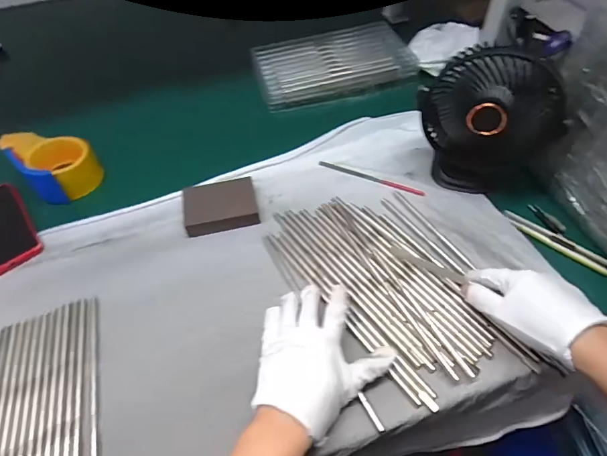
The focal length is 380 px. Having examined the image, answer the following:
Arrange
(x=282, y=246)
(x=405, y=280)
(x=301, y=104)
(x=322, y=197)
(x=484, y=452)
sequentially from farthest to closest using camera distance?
(x=484, y=452) → (x=301, y=104) → (x=322, y=197) → (x=282, y=246) → (x=405, y=280)

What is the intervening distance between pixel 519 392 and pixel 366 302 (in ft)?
0.579

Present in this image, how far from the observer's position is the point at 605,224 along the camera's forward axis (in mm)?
435

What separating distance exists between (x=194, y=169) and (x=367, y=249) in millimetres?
773

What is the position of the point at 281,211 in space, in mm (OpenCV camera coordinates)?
(-31, -22, 518)

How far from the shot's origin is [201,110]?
109.9cm

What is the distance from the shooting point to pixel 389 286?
432 mm

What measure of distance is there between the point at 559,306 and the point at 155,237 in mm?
460

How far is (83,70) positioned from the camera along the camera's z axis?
0.945 metres

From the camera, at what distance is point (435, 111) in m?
0.489

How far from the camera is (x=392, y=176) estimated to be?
549 mm

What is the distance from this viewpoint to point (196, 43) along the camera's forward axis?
104.2 centimetres

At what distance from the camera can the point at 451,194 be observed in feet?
1.695

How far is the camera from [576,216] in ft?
1.551

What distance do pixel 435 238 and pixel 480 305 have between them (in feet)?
0.392

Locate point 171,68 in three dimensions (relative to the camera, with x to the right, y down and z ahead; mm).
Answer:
(-362, -439, 1046)

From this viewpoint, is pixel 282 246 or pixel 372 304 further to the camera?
pixel 282 246

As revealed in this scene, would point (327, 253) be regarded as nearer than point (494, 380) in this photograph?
No

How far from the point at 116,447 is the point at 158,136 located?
0.886 metres

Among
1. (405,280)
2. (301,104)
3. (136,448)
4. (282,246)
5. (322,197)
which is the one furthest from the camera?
(301,104)

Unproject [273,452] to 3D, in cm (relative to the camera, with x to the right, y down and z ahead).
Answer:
(-2.3, 17.5, 29.8)

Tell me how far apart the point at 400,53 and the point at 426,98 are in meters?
0.270

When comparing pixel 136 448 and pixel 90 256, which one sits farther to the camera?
pixel 90 256
